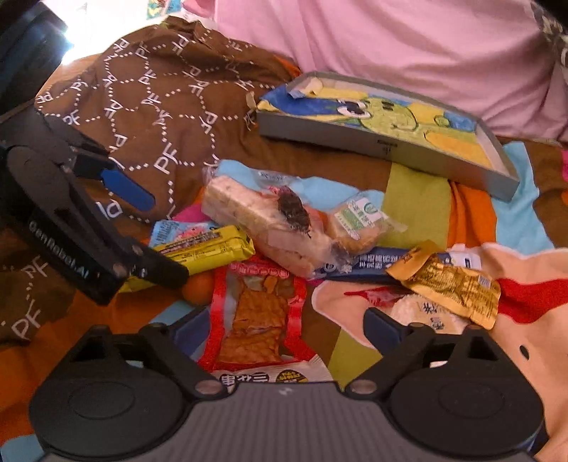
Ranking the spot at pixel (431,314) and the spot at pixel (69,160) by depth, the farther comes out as the spot at pixel (431,314).
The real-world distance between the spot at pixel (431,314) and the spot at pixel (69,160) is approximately 10.8 inches.
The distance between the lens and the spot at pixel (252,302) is 7.2 inches.
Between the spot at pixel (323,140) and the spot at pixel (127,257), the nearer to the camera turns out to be the spot at pixel (127,257).
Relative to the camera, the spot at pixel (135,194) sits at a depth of 7.6 inches.
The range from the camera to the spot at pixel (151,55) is 12.5 inches.
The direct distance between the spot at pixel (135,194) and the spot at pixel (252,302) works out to 5.3 inches.
